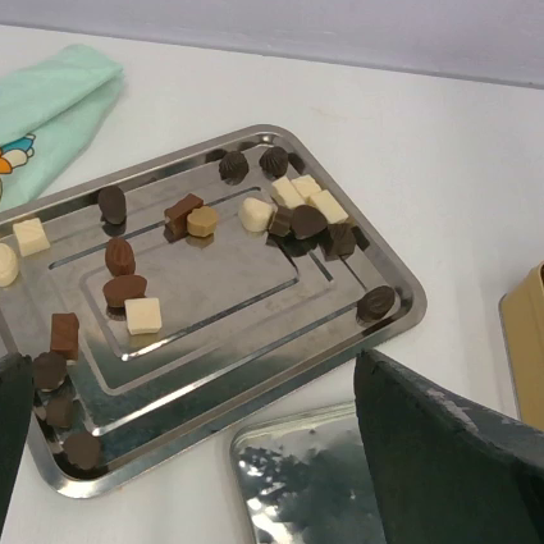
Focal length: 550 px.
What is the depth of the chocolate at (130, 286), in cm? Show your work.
Real size: about 3.6 cm
Edge pixels: (105, 299), (145, 279)
Apparent size = sqrt((145 - 105)^2 + (299 - 279)^2) = 45 px
Depth = focal length * real size / apparent size = 550 * 3.6 / 45 = 44.0 cm
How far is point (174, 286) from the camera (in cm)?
47.3
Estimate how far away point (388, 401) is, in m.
0.121
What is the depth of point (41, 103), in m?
0.515
